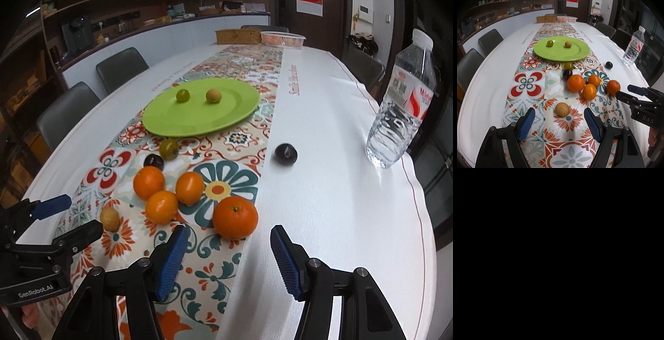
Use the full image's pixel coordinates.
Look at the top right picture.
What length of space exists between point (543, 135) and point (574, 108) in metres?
0.082

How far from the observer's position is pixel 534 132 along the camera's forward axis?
0.130m

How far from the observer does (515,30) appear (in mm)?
1187

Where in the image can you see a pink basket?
(567,19)

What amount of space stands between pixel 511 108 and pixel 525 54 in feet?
0.716

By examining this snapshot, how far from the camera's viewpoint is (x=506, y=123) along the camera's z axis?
13.4 cm

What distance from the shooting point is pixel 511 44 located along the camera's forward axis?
36.3 centimetres

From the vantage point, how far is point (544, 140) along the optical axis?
0.122m

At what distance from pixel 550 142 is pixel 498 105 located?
0.509ft

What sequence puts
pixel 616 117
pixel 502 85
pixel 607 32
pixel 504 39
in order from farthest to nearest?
pixel 504 39
pixel 607 32
pixel 502 85
pixel 616 117

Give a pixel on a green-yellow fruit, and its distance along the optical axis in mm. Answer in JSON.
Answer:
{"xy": [568, 66], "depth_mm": 204}

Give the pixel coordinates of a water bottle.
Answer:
(633, 48)

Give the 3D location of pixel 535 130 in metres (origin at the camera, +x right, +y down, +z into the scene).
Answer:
(-0.047, 0.082, 0.133)

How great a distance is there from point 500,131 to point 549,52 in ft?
0.894

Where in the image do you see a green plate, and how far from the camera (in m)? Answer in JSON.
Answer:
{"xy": [560, 54], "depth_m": 0.261}

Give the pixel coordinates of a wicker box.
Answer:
[546, 19]

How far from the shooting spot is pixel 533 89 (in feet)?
0.607

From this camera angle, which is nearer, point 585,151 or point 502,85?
point 585,151

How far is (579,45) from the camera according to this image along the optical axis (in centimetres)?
30.1

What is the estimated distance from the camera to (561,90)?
0.186m

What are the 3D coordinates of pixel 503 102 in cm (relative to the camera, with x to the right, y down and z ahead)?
(-14.0, 3.5, 16.2)

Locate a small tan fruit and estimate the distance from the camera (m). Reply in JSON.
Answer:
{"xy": [568, 44], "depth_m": 0.277}

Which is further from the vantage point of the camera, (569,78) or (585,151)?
(569,78)
